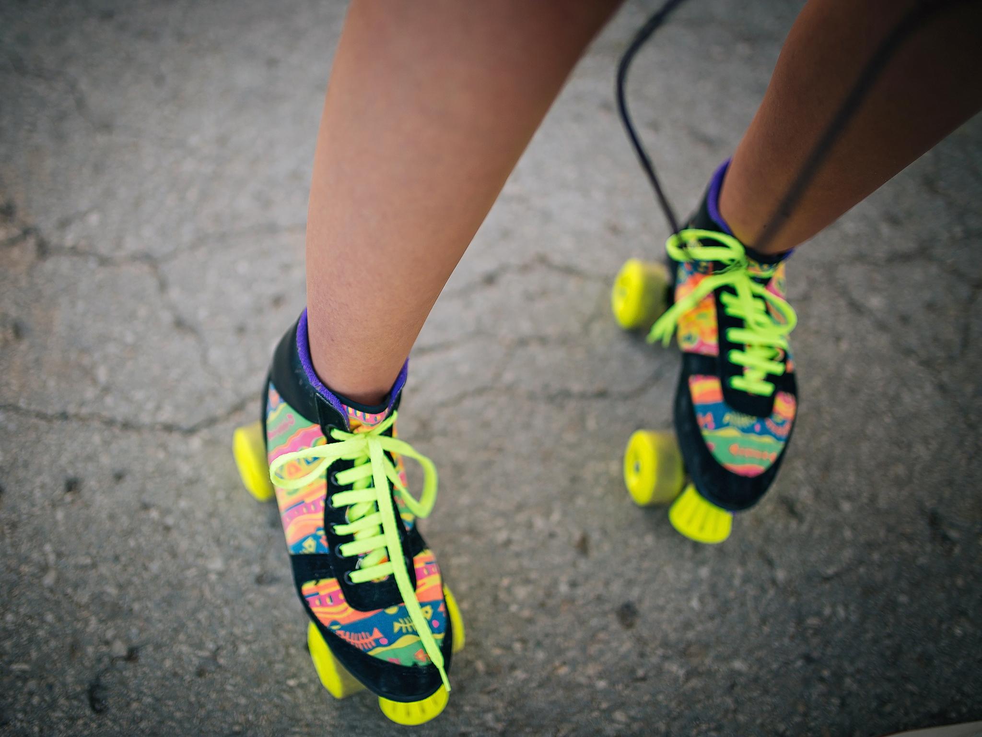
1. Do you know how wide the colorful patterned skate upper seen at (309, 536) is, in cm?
11.1 cm
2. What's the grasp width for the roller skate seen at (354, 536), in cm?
10.4 cm
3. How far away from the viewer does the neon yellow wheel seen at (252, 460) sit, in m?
0.559 m
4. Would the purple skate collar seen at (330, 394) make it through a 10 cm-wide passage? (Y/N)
Y
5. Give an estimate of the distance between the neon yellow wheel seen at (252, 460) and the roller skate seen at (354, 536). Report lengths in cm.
12.8 cm
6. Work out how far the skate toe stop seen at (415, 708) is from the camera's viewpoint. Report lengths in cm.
48.6 cm
